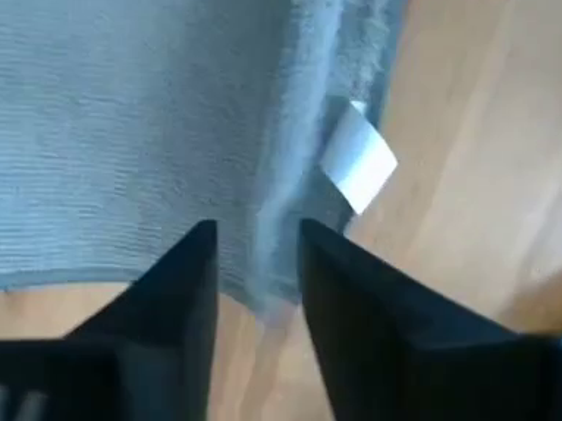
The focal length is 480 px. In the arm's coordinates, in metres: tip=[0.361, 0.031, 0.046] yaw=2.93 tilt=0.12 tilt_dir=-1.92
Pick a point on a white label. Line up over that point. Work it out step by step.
White label: at (355, 165)
Spot straight below the gripper: (244, 178)
Gap right in the image ~ 0.034 m
Gap up in the image ~ 0.006 m
Image right, in the arm's axes = (cos(yaw), sin(yaw)) = (cos(2.93), sin(2.93)) = (-0.978, 0.210)
Image up, in the arm's axes = (-sin(yaw), cos(yaw)) = (-0.210, -0.978)
Move = gap right * image right + gap up * image up = 0.034 * (-0.978, 0.210) + 0.006 * (-0.210, -0.978) = (-0.035, 0.001) m
Goal = tip + move = (0.361, 0.031) + (-0.035, 0.001) = (0.326, 0.032) m
Length of the move = sqrt((-0.035)**2 + 0.001**2) = 0.035 m
Lined up before the move (within 0.02 m)? 0.035 >= 0.02, so no
